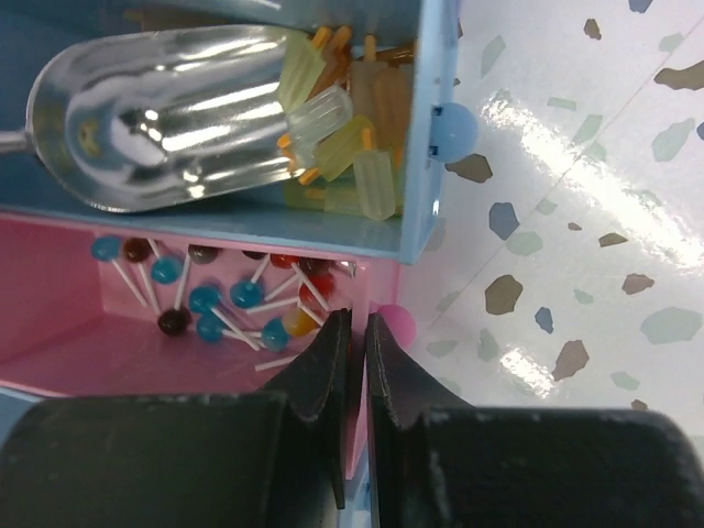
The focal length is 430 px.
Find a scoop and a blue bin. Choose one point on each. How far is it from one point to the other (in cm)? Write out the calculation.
Scoop: pixel (145, 121), depth ≈ 16.1 cm
Blue bin: pixel (37, 28), depth ≈ 17.0 cm
Gap in the image plane ≈ 6.2 cm
Depth gap = 17.0 - 16.1 = 0.9 cm
Straight-line distance = sqrt(gap in the image plane^2 + depth gap^2) = sqrt(6.2^2 + 0.9^2) = 6.3 cm
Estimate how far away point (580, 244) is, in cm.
17.4
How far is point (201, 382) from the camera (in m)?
0.20
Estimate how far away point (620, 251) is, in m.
0.17
